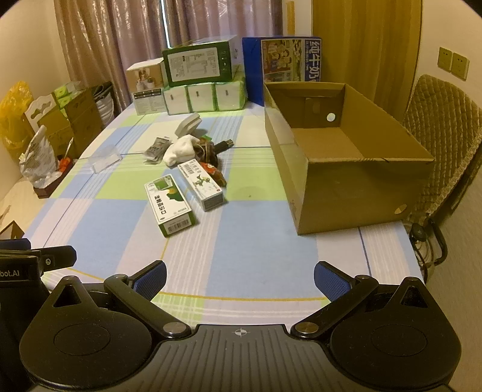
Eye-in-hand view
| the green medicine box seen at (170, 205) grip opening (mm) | 56 |
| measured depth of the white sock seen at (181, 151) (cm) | 44.3 |
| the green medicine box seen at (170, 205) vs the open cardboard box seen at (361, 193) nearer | open cardboard box |
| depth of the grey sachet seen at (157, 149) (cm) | 49.6 |
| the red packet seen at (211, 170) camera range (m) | 0.397 |
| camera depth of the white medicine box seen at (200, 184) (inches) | 15.0 |
